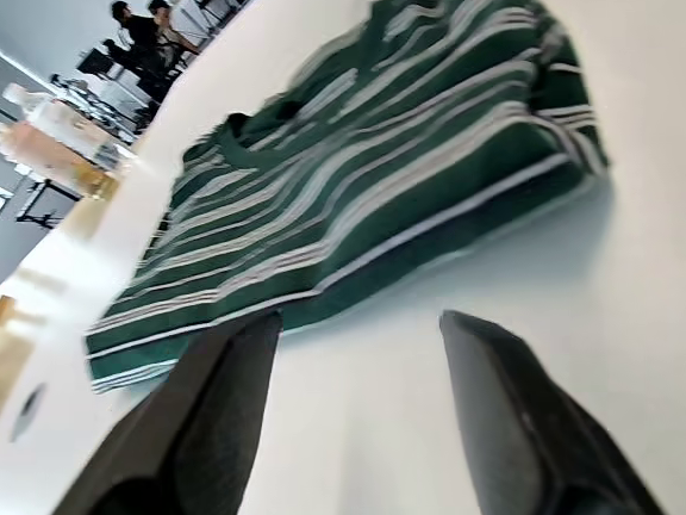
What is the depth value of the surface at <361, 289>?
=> 147 mm
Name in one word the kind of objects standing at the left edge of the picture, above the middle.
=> Bottles
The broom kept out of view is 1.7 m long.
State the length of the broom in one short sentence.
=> The broom is 1.7 m long.
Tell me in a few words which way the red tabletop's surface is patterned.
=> The tabletop is white and plain, not red.
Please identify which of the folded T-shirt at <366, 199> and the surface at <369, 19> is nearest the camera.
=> the folded T-shirt at <366, 199>
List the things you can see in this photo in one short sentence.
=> A striped green garment, bottles and two dark gripper fingers are visible around a white table, with people and equipment in the background.
